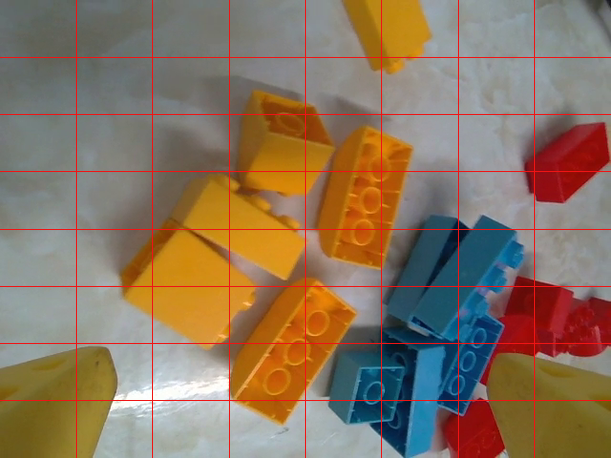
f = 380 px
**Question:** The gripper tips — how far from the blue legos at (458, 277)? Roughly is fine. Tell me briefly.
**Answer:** Estimated at 5 inches.

